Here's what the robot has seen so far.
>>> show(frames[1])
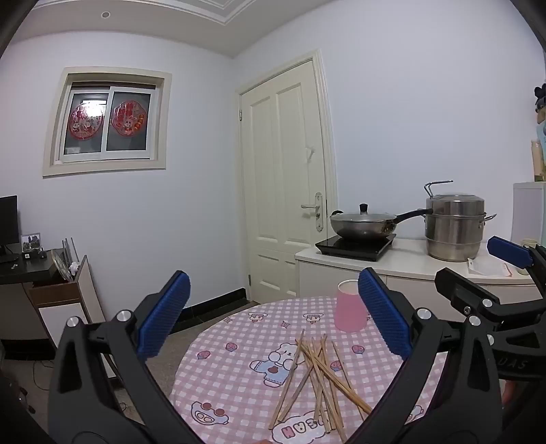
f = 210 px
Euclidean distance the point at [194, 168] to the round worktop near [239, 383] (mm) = 1624
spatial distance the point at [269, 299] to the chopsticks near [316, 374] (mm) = 1568
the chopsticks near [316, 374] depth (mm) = 297
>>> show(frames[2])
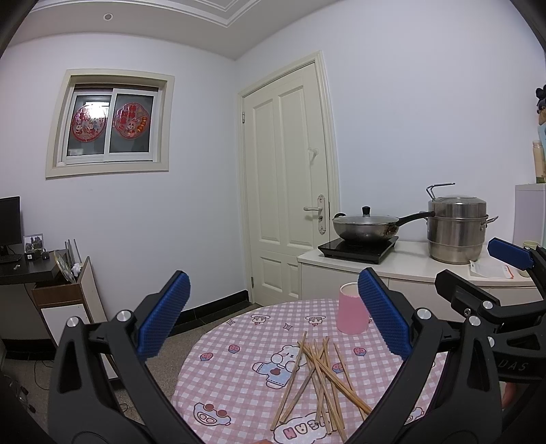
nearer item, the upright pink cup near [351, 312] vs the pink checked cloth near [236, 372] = pink checked cloth
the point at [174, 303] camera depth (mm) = 90
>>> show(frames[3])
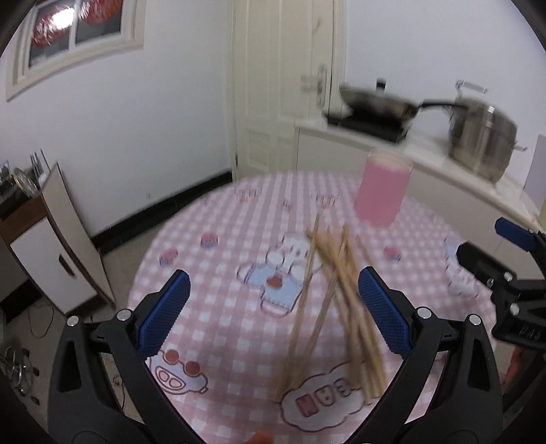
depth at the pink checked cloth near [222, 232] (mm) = 318
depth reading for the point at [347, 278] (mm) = 239
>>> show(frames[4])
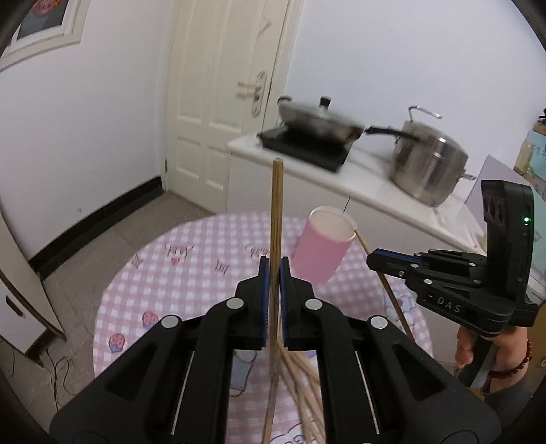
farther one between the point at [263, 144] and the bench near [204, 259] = point at [263, 144]
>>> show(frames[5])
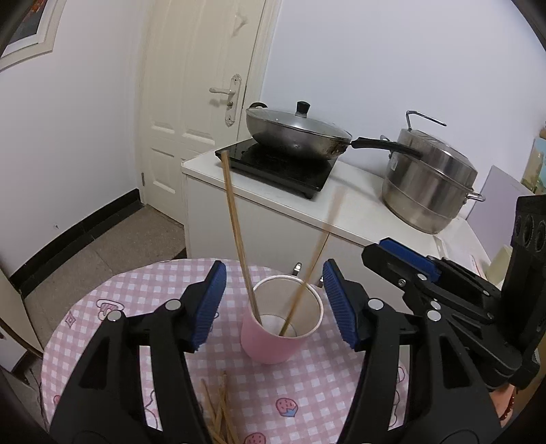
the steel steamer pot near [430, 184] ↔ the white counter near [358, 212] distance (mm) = 208
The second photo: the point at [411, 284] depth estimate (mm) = 548
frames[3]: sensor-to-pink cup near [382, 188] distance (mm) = 297
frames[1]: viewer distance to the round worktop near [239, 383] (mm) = 282
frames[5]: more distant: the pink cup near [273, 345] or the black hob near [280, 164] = black hob
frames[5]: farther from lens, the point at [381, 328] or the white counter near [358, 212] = white counter near [358, 212]
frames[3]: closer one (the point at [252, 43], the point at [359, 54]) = point at [359, 54]
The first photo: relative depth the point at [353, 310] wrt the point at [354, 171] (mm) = -745
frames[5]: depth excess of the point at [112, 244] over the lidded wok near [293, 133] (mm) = 623
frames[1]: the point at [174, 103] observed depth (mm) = 1464
